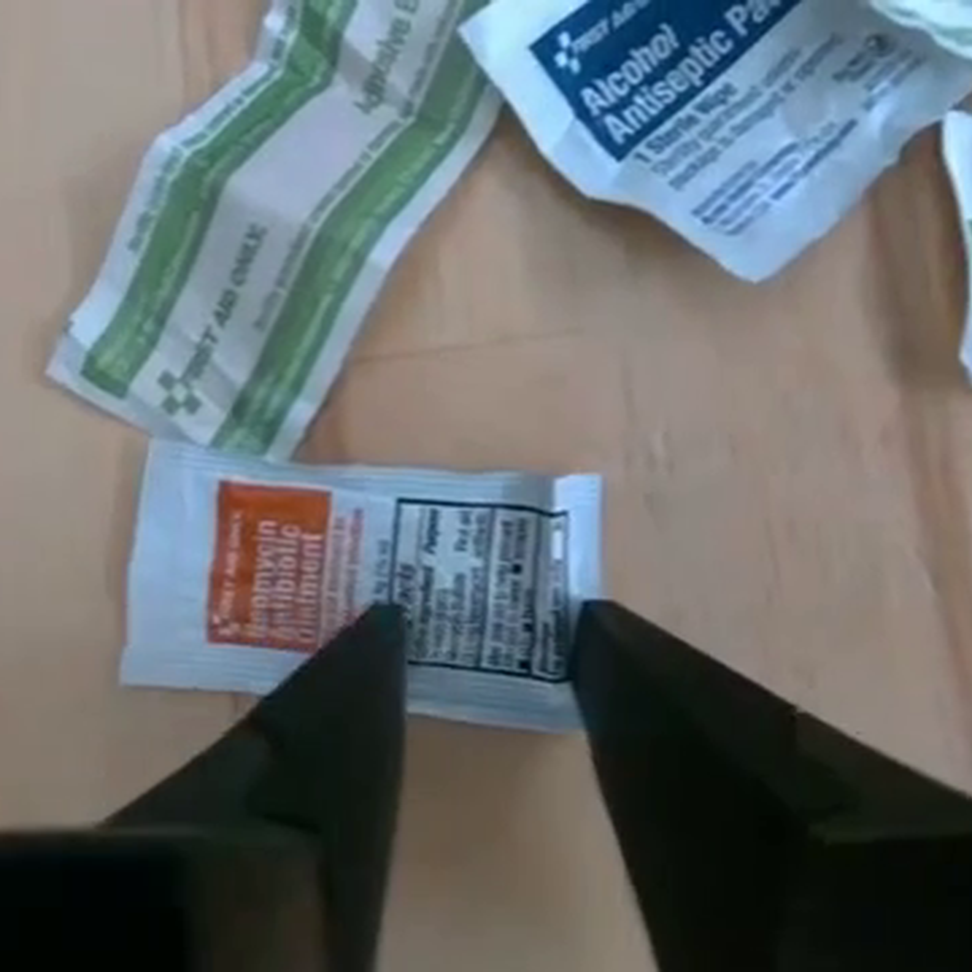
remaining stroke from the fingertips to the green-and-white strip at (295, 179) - 0.025 metres
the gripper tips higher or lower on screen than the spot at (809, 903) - higher
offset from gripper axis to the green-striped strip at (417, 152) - 0.012 metres left, 0.056 metres up
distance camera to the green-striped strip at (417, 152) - 0.115 metres
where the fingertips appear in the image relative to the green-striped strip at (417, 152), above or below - below
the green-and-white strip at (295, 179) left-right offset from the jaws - 0.027 metres left
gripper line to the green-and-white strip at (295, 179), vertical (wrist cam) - 0.053 metres up
